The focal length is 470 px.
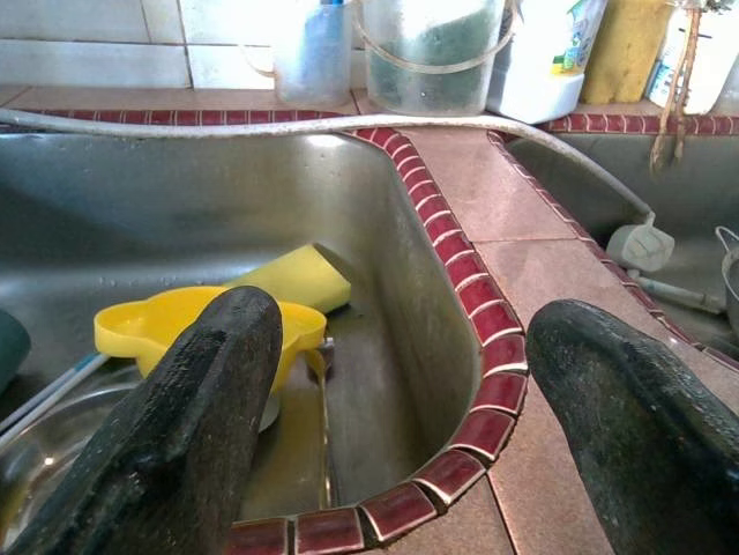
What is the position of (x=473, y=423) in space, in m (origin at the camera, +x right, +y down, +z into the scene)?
(0.034, 0.051, 0.158)

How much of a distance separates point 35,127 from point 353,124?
23.8 centimetres

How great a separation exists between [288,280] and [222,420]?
0.336m

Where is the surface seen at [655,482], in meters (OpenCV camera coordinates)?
(0.040, 0.029, 0.065)

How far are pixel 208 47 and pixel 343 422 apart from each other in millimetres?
340

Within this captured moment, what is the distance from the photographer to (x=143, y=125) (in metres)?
0.353

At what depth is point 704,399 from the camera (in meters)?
0.065

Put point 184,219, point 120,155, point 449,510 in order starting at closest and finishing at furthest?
point 449,510
point 120,155
point 184,219

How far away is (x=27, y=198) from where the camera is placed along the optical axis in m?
0.368

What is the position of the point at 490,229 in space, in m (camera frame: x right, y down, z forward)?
(0.064, -0.025, 0.256)

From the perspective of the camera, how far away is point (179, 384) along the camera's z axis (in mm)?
67

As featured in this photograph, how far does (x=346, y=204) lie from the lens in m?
0.400

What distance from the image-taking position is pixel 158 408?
6.3 centimetres

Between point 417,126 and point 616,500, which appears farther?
point 417,126

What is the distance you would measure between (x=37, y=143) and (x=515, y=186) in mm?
352

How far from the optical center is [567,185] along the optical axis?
17.23 inches

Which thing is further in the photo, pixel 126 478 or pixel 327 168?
pixel 327 168

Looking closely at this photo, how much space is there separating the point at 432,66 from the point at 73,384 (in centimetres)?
33.9

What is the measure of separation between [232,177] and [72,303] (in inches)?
6.91

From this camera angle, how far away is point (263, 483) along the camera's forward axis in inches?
11.71

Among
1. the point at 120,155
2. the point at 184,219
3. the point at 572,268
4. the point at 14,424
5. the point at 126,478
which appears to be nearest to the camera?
the point at 126,478

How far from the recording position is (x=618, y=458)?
7.3 cm

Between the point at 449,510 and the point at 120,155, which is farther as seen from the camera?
the point at 120,155
